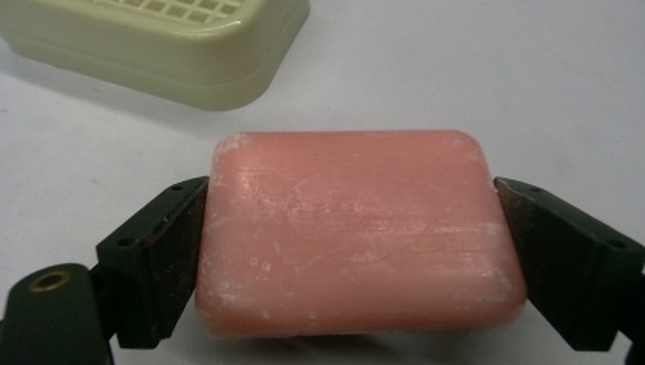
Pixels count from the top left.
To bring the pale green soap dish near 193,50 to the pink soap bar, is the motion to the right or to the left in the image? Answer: right
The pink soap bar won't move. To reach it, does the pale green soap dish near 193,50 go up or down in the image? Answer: down
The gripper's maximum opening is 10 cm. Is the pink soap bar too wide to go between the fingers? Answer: no
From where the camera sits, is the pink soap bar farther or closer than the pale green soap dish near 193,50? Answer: closer
